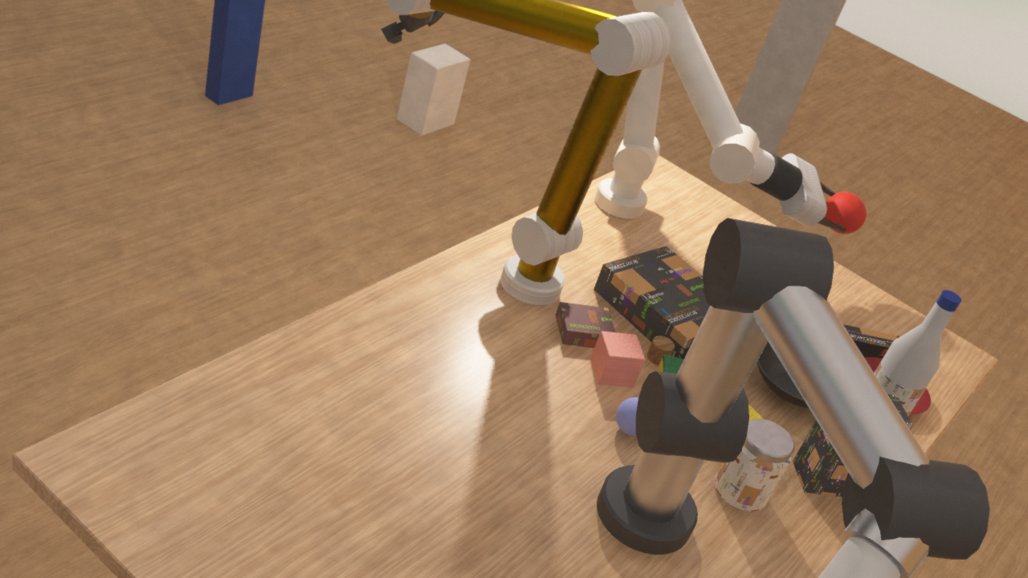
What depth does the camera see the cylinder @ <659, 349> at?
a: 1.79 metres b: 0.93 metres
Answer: a
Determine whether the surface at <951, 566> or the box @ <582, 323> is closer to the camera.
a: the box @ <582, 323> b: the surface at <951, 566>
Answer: a
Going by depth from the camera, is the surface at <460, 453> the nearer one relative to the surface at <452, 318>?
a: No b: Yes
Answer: b
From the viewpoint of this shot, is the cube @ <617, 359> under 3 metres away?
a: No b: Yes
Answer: b
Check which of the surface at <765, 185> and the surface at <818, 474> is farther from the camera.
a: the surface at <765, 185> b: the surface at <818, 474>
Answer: a
